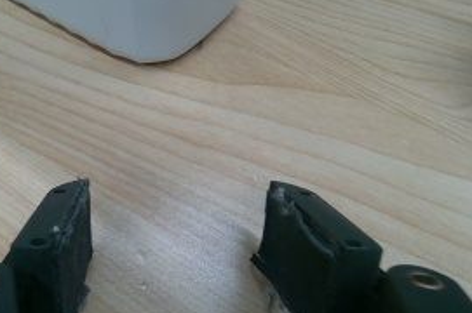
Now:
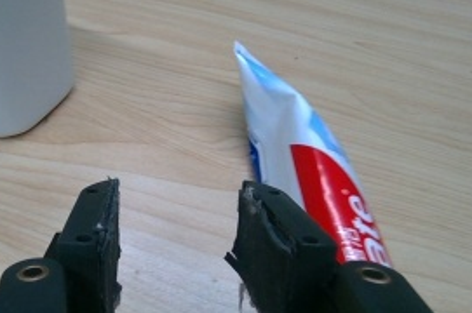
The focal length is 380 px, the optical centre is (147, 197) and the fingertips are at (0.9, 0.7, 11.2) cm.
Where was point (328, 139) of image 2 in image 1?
out of view
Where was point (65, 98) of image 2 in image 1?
[225, 19]
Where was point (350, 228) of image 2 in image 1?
out of view
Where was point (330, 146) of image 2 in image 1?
out of view
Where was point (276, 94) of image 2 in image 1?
out of view
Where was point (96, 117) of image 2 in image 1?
[272, 50]
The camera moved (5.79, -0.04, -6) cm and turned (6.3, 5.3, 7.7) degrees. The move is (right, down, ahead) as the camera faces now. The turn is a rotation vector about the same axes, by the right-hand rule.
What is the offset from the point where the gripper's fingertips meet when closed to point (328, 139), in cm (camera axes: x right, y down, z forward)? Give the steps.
Match in image 1: out of view, so can't triangulate
Estimated depth ≈ 15.6 cm
Right of the camera = (x − centre x) × depth / focal length = (328 − 147) × 15.6 / 380 = 7.4 cm
Down from the camera = (y − centre y) × depth / focal length = (139 − 197) × 15.6 / 380 = -2.4 cm
Offset = (right, down, depth) − fingertips = (7.4, -2.4, 15.6) − (0.9, 0.7, 11.2) = (6.5, -3.1, 4.4) cm
Is that point where the fingertips would close? no
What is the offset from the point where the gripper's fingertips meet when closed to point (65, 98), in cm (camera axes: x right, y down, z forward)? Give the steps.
Match in image 1: (225, 19)
Lens distortion: small
Without the rotation = (225, 19) rotated by (-6.3, -5.3, -7.7) degrees = (166, 63)
Disparity in x = 166 − 65 = 101 px
Pixels from centre = 166 − 147 = 19 px
Depth = (focal length × move right − pixels from centre × move ahead) / disparity = (380 × 5.79 − 19 × (-6)) / 101 = (2200.2 − (-114)) / 101 = 2314.2 / 101 = 22.9 cm
Right of the camera = (x − centre x) × depth / focal length = (65 − 147) × 22.9 / 380 = -4.9 cm
Down from the camera = (y − centre y) × depth / focal length = (98 − 197) × 22.9 / 380 = -6.0 cm
Offset = (right, down, depth) − fingertips = (-4.9, -6.0, 22.9) − (0.9, 0.7, 11.2) = (-5.8, -6.7, 11.7) cm
Is that point where the fingertips would close? no
